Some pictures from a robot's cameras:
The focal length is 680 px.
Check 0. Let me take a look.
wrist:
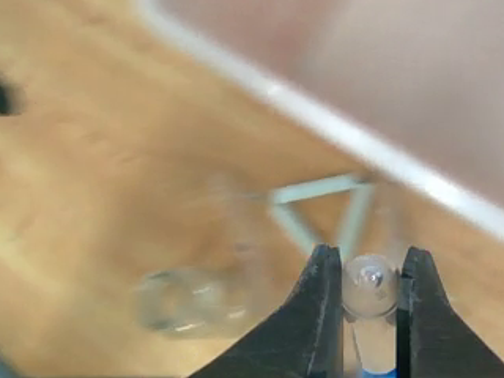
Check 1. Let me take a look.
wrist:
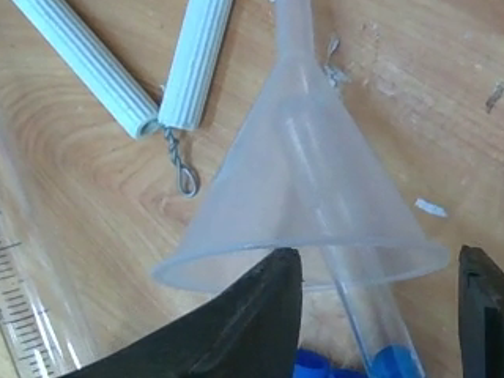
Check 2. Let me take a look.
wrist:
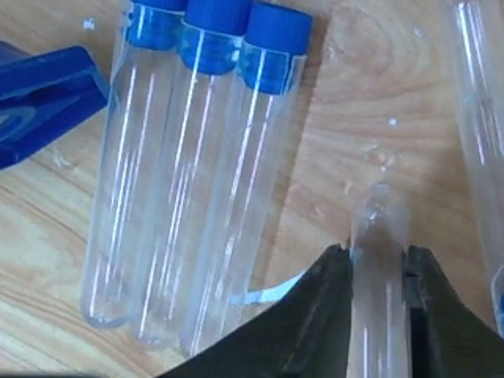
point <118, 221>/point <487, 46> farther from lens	point <118, 221>
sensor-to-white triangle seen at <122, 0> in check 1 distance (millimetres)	199
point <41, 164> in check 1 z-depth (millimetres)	212
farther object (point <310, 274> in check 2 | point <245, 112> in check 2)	point <245, 112> in check 2
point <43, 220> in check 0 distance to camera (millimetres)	547
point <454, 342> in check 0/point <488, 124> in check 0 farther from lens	point <488, 124> in check 0
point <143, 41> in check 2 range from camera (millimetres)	145
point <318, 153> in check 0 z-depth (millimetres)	461
